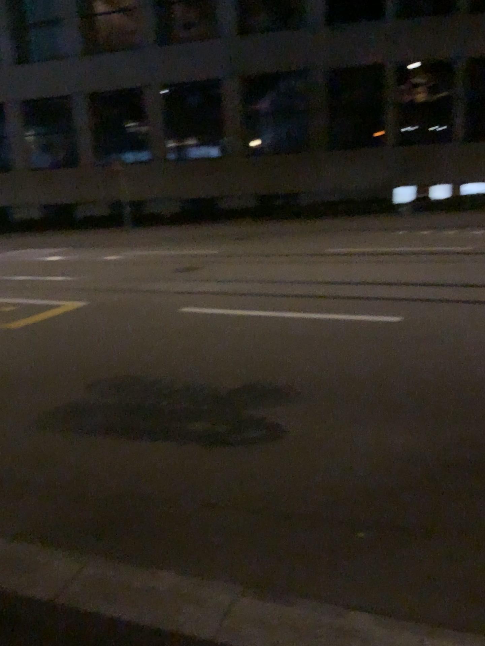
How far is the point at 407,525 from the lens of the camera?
8.81 ft

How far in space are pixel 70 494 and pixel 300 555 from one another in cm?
143

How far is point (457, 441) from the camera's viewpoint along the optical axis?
133 inches

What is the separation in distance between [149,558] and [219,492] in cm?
63

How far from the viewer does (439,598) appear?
221 centimetres

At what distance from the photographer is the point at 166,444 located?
146 inches

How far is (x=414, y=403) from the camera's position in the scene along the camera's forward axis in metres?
3.99

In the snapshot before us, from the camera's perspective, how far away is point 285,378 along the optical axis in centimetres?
468

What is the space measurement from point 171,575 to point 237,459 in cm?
111

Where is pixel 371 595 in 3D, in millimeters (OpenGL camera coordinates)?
(536, -1155, -2240)

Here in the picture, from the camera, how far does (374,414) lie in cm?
389

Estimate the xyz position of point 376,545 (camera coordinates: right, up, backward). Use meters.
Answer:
(0.64, -1.08, -2.56)

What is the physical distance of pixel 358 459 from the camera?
10.9 ft

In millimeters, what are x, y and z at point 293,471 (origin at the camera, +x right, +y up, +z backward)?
(308, -931, -3238)

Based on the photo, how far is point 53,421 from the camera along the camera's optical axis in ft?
13.7

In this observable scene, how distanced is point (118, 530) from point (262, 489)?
0.81 meters

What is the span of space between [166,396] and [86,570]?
214 cm
